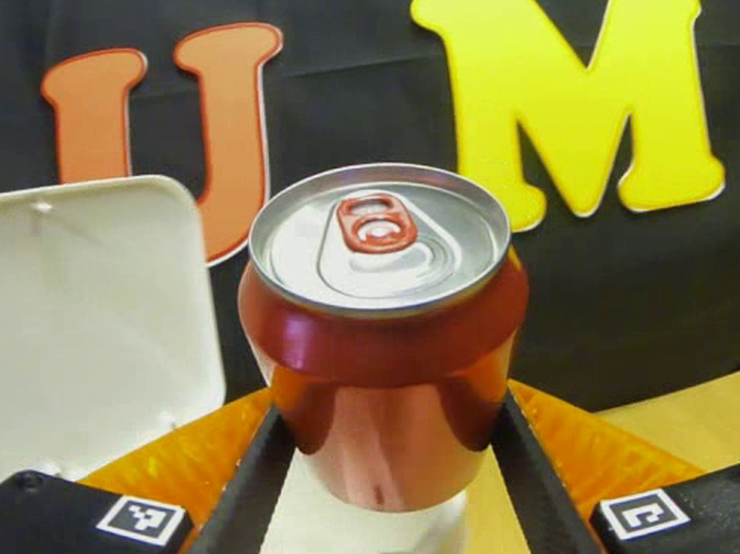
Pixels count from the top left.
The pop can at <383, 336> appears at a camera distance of 3.3 inches.
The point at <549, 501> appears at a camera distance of 3.3 inches.
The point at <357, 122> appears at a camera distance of 18.2 inches.
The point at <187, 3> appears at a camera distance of 17.2 inches.
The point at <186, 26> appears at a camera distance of 17.5 inches.
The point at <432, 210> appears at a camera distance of 3.8 inches.
